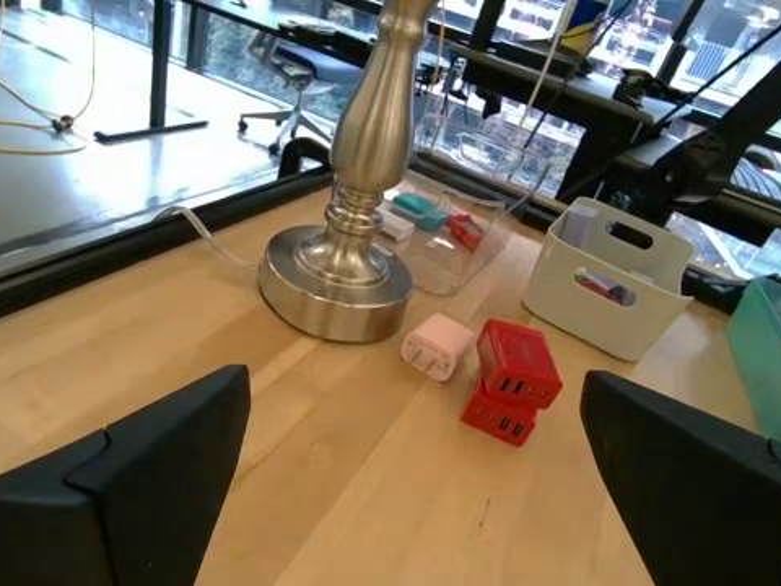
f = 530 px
less depth (the red block located at (519, 375) vs the pink charger located at (436, 344)) - the red block
true width of the red block located at (519, 375) - 54 mm
width (the pink charger located at (436, 344)) - 40 mm
measured distance the pink charger located at (436, 344) to the red block located at (519, 375) - 73 mm
